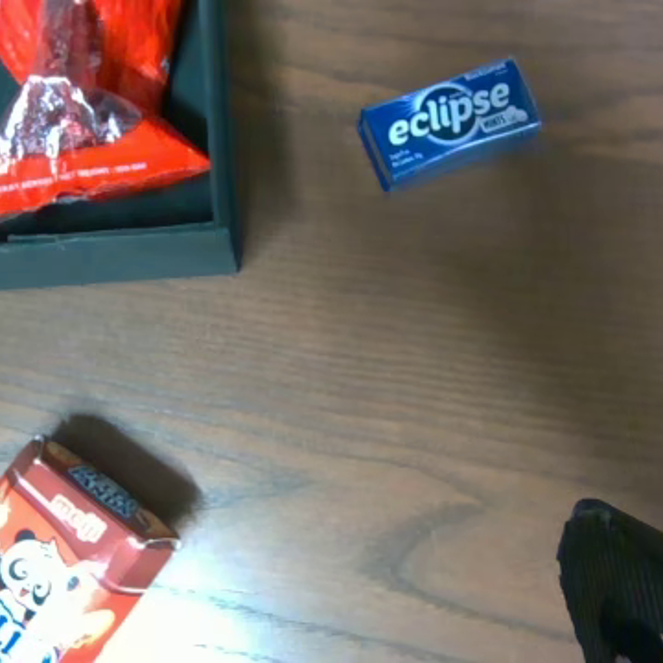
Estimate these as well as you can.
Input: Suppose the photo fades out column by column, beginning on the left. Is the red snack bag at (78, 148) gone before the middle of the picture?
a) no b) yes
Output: b
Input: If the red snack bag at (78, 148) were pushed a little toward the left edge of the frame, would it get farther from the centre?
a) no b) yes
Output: b
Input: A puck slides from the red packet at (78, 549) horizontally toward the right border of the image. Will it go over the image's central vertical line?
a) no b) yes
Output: b
